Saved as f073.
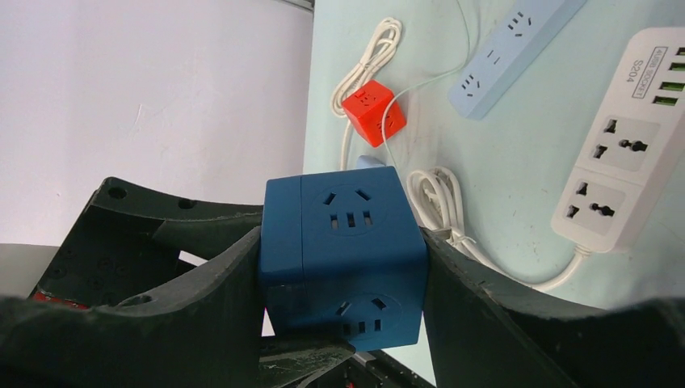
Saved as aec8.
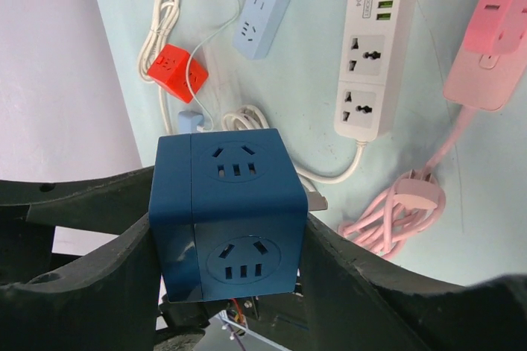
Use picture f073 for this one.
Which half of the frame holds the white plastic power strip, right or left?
Right.

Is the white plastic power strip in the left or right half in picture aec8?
Right.

